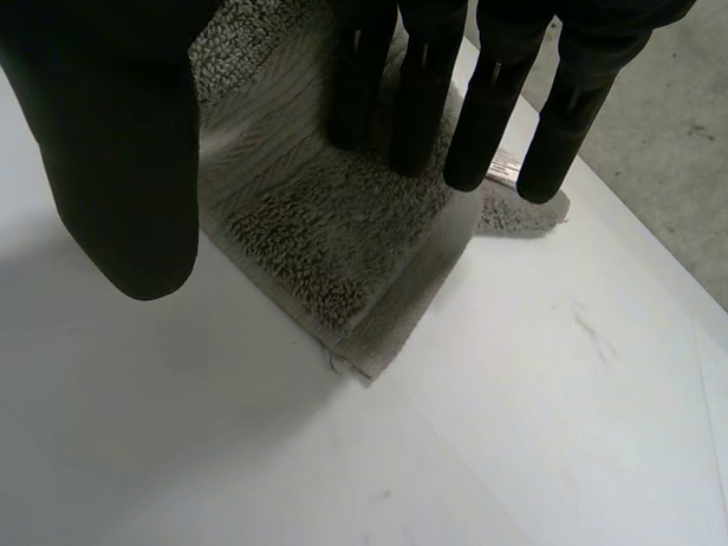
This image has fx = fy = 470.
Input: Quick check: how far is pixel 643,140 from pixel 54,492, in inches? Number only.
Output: 25.4
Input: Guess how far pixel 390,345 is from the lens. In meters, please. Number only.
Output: 0.164
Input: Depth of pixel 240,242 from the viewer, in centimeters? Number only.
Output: 14.7
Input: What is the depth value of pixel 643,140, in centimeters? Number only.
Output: 55.6
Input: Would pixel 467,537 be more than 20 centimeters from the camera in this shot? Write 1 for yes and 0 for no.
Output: 0
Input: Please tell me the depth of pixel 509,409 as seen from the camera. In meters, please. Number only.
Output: 0.187
